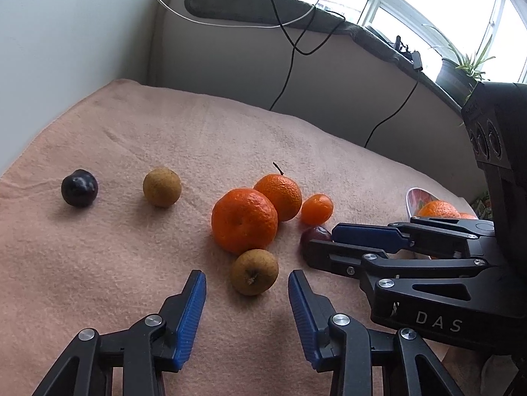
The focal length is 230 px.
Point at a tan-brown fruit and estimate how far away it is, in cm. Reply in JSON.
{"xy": [255, 271], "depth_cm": 12.1}
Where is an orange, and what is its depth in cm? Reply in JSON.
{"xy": [244, 218], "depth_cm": 13.1}
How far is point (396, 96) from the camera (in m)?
0.382
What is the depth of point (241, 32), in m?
0.323
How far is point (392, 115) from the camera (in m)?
0.413
